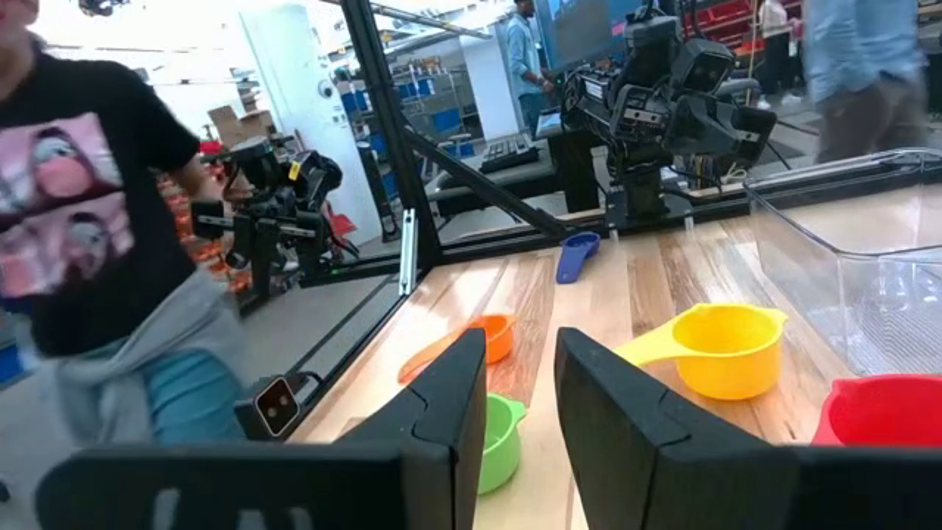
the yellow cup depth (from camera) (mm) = 386
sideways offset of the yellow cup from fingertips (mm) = right 187
